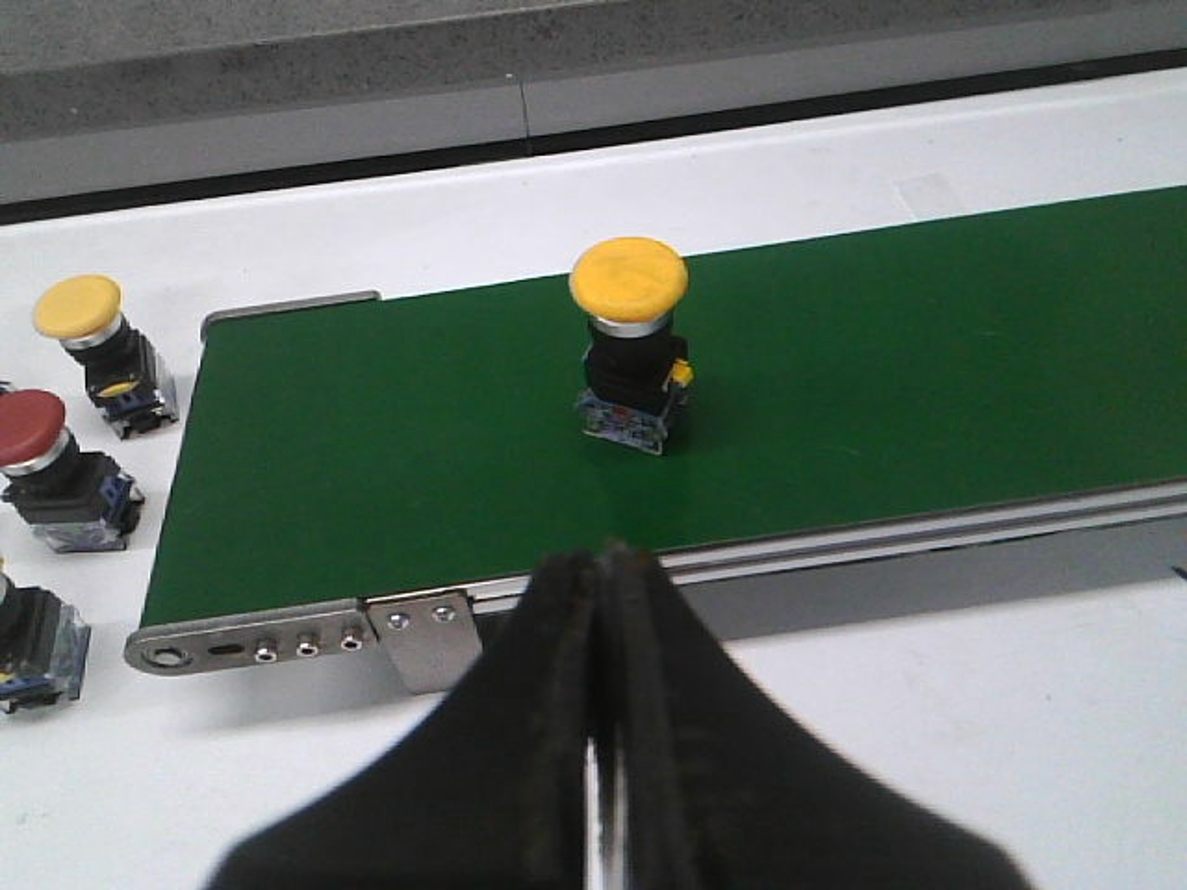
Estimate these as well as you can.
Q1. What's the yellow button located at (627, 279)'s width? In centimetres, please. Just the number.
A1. 3.8

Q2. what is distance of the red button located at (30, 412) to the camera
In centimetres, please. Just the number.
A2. 36.4

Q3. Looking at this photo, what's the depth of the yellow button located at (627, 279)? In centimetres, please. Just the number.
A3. 29.1

